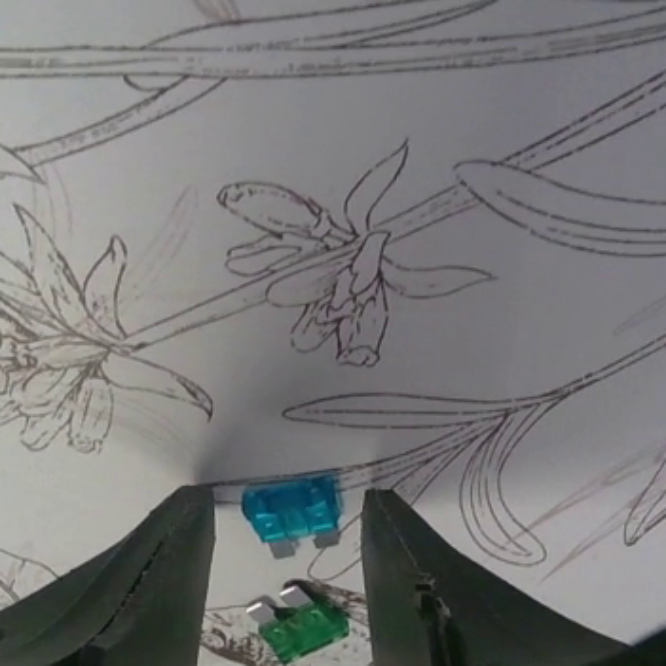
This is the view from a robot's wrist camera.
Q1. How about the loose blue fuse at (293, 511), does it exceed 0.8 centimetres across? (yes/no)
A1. Yes.

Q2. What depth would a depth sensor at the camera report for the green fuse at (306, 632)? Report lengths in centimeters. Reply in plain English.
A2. The camera is 17.5 centimetres from the green fuse at (306, 632).

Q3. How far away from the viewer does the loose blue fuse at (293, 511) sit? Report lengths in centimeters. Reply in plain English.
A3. That's 15.2 centimetres.

